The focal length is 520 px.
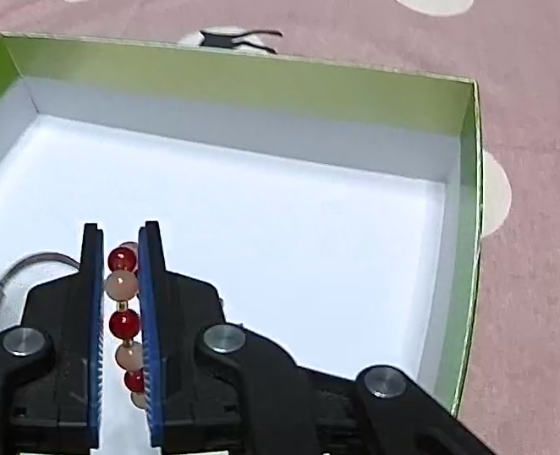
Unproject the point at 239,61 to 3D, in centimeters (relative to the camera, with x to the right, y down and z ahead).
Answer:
(-1.8, -8.0, 24.4)

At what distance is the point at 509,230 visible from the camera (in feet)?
0.870

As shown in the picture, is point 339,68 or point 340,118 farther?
point 340,118

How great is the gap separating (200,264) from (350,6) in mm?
245

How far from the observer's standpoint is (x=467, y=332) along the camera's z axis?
161mm

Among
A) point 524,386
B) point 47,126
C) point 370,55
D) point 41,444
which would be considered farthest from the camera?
point 370,55

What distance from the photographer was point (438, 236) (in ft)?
0.866

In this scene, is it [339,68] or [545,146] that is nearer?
[339,68]

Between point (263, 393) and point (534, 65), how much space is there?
34.9 cm

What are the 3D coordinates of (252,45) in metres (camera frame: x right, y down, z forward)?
(-0.017, -0.130, 0.361)

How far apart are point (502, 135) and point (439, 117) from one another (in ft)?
0.277

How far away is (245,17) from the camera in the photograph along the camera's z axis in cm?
38.1

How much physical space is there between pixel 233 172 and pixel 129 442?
15.5cm

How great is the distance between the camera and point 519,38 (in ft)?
1.156

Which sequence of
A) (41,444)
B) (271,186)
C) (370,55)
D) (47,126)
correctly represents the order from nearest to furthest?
(41,444) → (271,186) → (47,126) → (370,55)

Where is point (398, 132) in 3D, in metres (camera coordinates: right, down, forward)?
(0.061, -0.045, 0.258)

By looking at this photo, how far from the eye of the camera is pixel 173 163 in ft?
0.972

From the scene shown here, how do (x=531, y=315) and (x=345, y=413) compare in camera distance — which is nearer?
(x=345, y=413)

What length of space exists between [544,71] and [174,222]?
10.88 inches

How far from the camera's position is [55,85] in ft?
0.959

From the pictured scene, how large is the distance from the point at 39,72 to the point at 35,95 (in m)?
0.027

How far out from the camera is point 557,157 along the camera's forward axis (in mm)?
290

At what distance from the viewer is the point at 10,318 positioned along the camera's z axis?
0.238 meters
